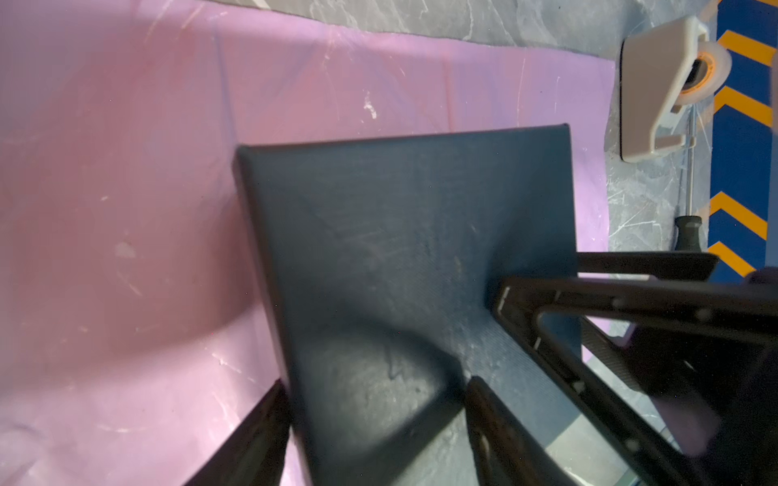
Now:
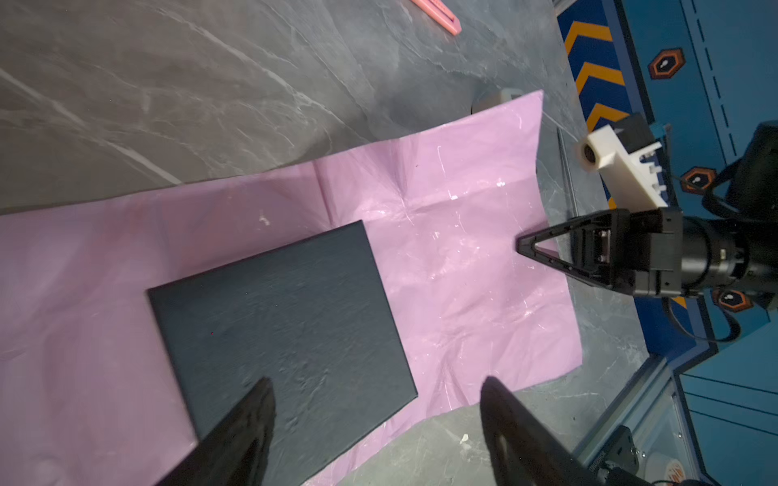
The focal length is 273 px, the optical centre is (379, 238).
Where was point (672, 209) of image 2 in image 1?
moved
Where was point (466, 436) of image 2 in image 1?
hidden
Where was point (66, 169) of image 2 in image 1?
out of view
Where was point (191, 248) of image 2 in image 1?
[264, 123]
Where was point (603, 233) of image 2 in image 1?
moved
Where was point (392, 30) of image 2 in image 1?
out of view
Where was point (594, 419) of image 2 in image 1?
hidden
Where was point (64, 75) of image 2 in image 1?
out of view
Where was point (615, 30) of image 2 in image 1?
out of view
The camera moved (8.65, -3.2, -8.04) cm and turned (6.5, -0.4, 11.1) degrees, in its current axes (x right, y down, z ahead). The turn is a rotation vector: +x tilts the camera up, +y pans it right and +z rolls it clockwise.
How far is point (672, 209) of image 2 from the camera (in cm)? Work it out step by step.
Same point in image 1: it moved, so can't triangulate
Depth by eye ≈ 20.6 cm
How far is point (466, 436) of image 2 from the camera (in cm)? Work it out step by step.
Same point in image 1: hidden, so can't triangulate
Depth by eye ≈ 31.1 cm
